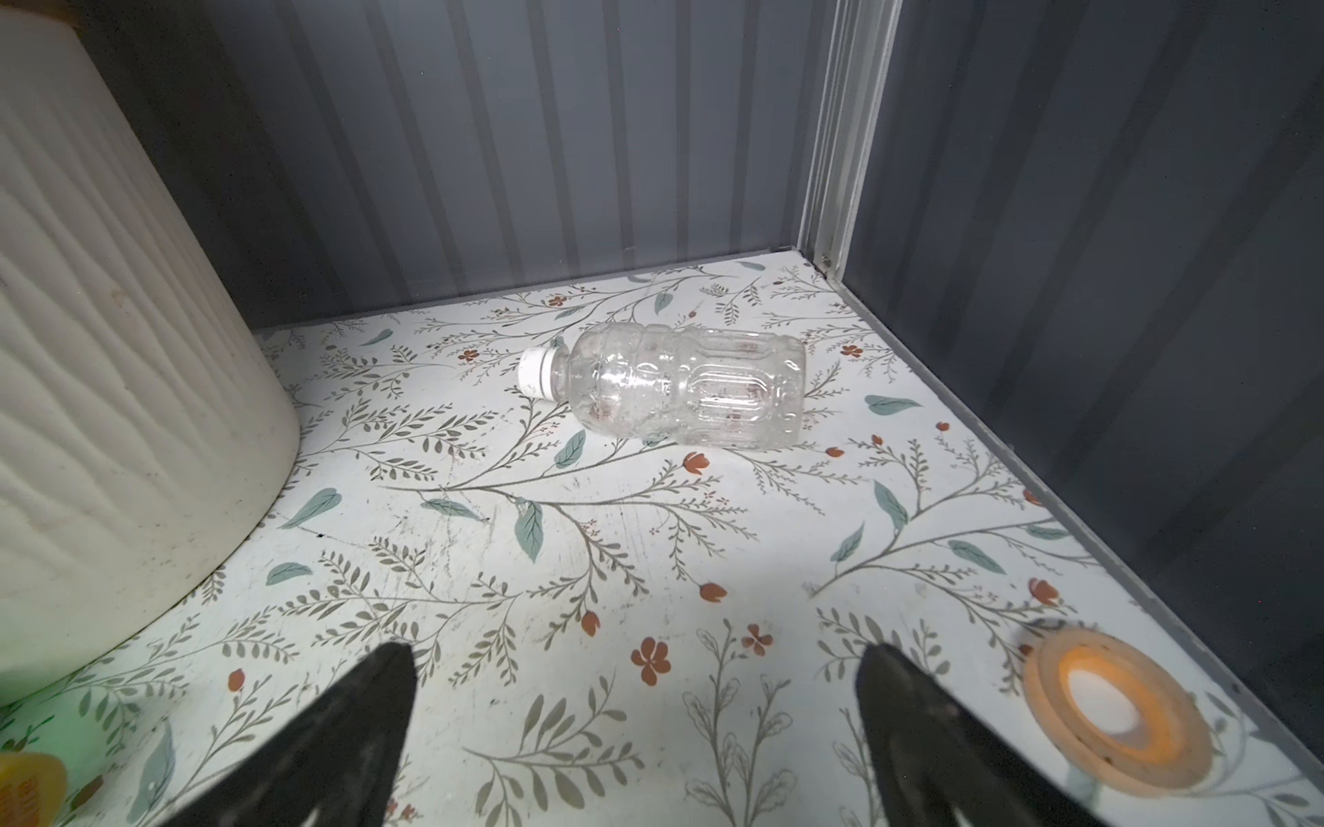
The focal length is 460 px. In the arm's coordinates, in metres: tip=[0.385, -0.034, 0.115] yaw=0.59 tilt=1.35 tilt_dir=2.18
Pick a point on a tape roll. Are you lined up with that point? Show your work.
Tape roll: pixel (1118, 715)
Going straight down, the gripper lands at: (651, 810)
Offset right in the picture ≈ 0.170 m
Offset up in the picture ≈ 0.022 m
Picture right, in the arm's axes = (cos(yaw), sin(yaw)) = (cos(0.59), sin(0.59)) = (0.831, 0.556)
Picture up, in the arm's axes = (-sin(yaw), cos(yaw)) = (-0.556, 0.831)
Move = offset right * picture right + offset up * picture up = 0.170 * (0.831, 0.556) + 0.022 * (-0.556, 0.831) = (0.129, 0.113) m
Goal = tip + move = (0.385, -0.034) + (0.129, 0.113) = (0.514, 0.079) m
Length of the move = sqrt(0.129^2 + 0.113^2) = 0.171 m
Lined up (within 0.02 m)? 0.171 >= 0.02, so no
